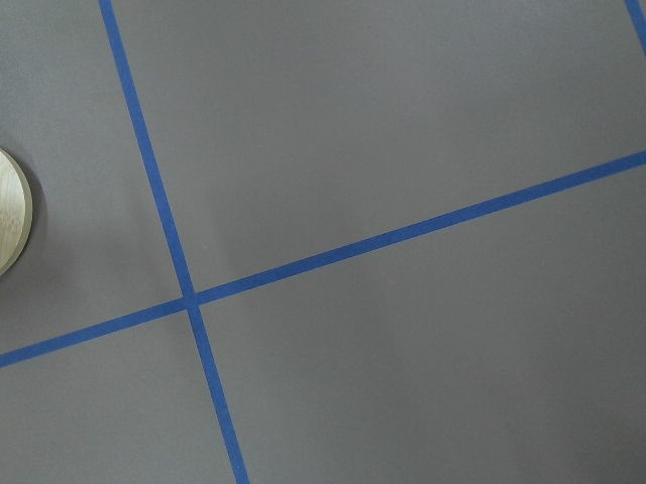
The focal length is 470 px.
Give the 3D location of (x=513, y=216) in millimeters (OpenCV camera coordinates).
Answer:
(146, -22, 361)

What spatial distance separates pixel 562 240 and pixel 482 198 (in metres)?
0.068

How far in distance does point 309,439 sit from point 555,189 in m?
0.270

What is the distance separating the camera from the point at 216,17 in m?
0.382

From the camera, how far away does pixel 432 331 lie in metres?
0.360

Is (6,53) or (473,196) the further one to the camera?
(6,53)

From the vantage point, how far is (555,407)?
1.153ft

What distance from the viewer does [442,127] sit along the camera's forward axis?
0.368 metres

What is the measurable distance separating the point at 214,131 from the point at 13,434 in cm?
29.0

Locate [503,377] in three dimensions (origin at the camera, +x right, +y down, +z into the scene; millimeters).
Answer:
(136, 101, 355)

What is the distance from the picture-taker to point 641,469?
0.345m

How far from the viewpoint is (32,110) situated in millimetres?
386

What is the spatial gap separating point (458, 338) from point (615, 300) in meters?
0.121

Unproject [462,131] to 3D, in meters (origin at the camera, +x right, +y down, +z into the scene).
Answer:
(0.109, -0.089, 0.367)

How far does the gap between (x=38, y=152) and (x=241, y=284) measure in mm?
200

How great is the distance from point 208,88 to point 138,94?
0.189ft

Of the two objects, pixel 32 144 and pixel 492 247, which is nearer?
pixel 492 247

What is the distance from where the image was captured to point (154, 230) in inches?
14.76

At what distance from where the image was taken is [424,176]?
366 mm

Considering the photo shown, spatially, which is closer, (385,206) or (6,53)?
(385,206)

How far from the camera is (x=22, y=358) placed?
14.71 inches
